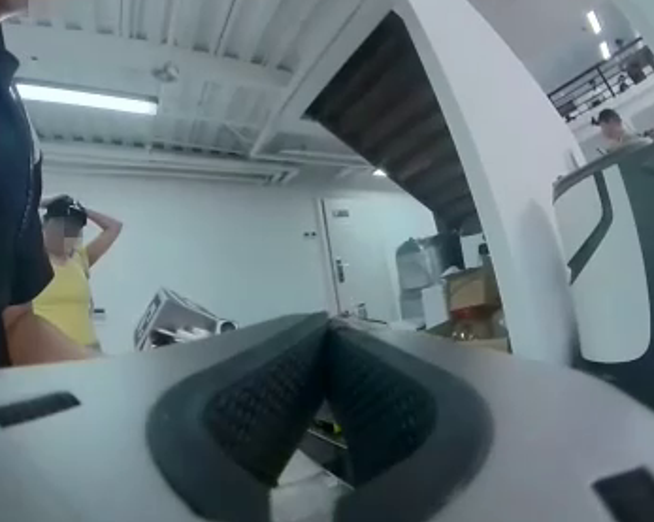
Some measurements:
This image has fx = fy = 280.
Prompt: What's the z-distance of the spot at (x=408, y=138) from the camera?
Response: Approximately 2.33 m.

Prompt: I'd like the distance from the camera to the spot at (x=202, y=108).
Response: Estimated at 2.25 m.

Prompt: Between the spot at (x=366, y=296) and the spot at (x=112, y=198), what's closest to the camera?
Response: That would be the spot at (x=112, y=198).

